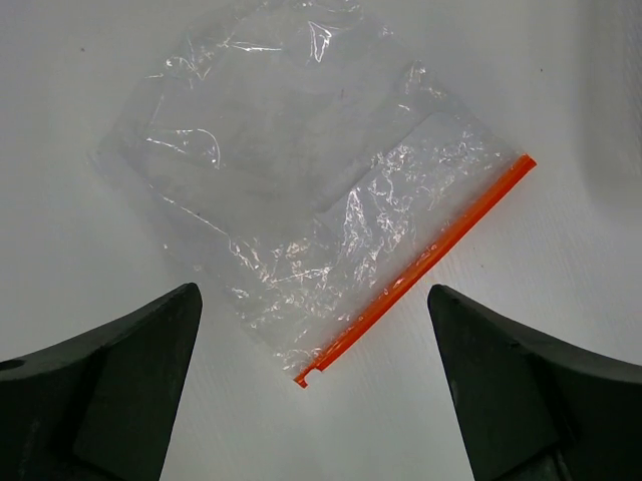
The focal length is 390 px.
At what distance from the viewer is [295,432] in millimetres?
345

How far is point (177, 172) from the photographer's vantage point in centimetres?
34.2

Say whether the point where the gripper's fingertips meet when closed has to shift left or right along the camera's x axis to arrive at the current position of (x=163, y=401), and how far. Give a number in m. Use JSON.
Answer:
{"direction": "left", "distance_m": 0.044}

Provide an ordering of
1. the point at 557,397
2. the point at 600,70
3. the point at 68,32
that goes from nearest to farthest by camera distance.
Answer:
the point at 557,397, the point at 600,70, the point at 68,32

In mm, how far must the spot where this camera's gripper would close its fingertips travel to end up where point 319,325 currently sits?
196

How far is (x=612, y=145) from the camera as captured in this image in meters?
0.314

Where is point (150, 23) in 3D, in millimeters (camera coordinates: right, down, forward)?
(-150, -194, 339)

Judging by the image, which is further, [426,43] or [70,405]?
[426,43]

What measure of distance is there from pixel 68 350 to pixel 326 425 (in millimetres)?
299

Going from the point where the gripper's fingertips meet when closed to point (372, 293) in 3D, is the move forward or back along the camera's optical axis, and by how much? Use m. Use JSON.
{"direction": "forward", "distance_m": 0.185}

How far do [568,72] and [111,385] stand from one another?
37.7 centimetres

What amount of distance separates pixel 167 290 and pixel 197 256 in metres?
0.042

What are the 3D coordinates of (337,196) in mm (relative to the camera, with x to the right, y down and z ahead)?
(13, -40, 333)

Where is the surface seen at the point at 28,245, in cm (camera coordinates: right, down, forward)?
(-27.0, 0.1, 35.6)

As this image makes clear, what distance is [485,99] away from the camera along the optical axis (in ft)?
1.051

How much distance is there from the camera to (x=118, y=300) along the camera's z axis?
351 mm

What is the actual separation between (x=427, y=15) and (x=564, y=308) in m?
0.269

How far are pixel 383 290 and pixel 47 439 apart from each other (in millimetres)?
286

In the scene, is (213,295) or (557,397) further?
(213,295)

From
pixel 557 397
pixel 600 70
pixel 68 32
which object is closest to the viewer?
pixel 557 397

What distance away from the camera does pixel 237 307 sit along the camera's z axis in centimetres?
34.3

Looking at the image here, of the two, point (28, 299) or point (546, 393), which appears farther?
point (28, 299)

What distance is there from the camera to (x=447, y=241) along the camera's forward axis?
328 mm

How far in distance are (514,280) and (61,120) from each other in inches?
16.57

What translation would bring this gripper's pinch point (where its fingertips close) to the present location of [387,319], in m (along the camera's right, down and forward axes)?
(0.058, 0.045, 0.186)

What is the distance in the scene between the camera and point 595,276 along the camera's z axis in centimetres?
32.1

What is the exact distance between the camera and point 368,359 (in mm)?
338
